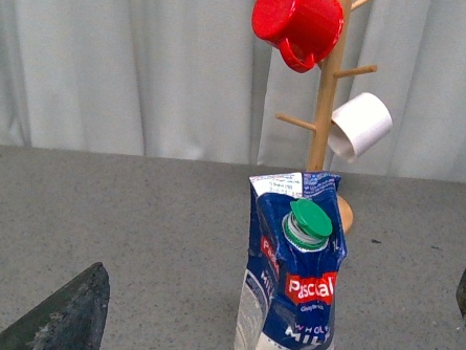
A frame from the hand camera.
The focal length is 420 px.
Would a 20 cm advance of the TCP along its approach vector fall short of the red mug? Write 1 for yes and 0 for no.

1

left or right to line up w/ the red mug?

right

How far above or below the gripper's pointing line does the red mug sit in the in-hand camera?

up 1.8 cm

